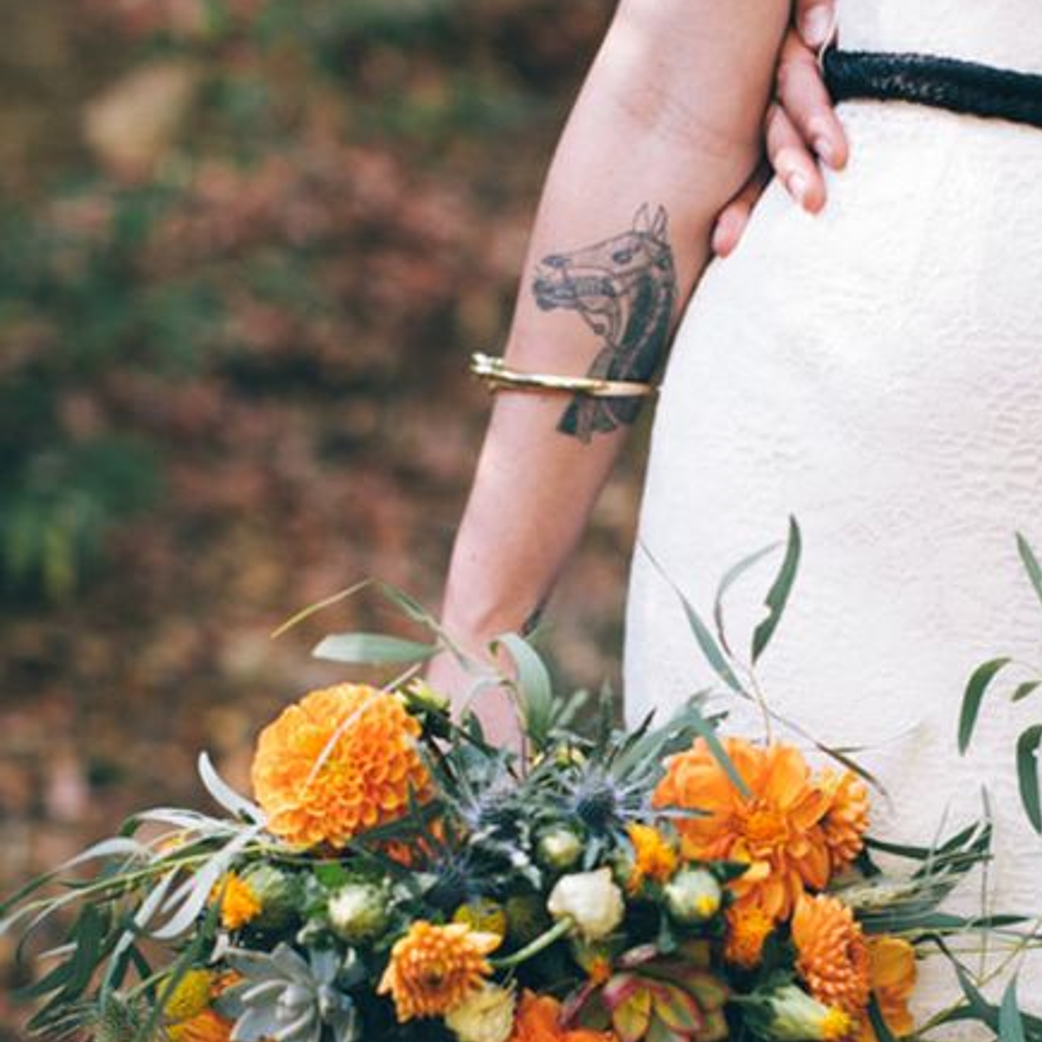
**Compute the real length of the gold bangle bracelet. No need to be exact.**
7 cm

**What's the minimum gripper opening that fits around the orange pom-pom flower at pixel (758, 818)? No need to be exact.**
7 cm

